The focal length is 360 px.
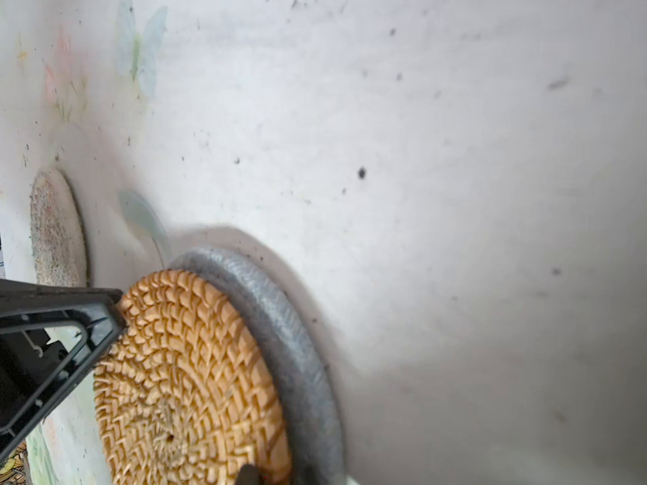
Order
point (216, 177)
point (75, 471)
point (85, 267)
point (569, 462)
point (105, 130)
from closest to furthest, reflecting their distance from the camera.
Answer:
point (569, 462), point (216, 177), point (105, 130), point (85, 267), point (75, 471)

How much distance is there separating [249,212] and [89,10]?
145mm

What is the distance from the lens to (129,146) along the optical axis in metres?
0.156

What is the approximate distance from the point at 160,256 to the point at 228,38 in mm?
84

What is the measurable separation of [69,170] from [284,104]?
0.620 ft

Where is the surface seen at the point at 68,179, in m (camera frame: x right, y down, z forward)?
(-0.165, -0.038, 0.215)

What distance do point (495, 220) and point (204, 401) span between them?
0.090 metres

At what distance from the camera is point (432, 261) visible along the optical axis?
7.6 centimetres

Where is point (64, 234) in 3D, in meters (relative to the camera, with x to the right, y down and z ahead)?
(-0.165, -0.005, 0.208)

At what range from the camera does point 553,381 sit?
0.212 feet

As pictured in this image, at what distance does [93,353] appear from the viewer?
12.7 centimetres

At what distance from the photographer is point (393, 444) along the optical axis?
8.3 cm

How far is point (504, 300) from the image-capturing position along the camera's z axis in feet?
0.225

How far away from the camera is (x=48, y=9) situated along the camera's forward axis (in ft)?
0.670

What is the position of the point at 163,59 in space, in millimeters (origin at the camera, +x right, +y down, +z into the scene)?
(-60, -63, 132)

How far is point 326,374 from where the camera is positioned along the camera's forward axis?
95 millimetres

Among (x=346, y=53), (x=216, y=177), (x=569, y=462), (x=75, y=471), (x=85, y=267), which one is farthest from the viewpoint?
(x=75, y=471)

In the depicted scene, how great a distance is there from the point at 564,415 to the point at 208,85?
11.9 cm

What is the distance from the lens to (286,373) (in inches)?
3.80

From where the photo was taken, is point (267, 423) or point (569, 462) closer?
point (569, 462)

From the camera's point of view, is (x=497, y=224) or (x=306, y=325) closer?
(x=497, y=224)

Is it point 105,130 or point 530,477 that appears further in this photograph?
point 105,130
